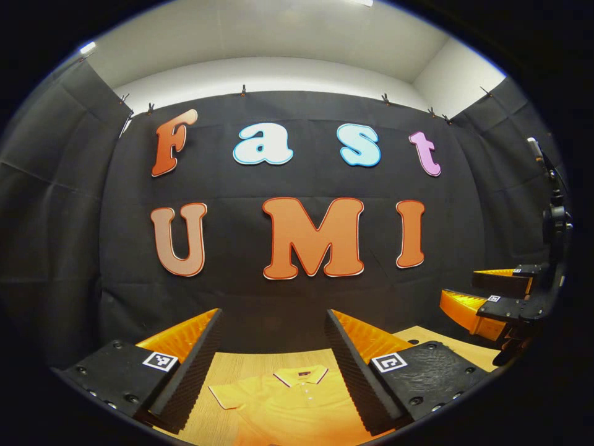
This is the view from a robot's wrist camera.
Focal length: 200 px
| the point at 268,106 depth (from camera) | 83.2 cm |
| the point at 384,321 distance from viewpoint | 74.8 cm |
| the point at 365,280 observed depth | 74.4 cm |
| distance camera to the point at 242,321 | 65.6 cm |
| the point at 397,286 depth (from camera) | 77.0 cm |
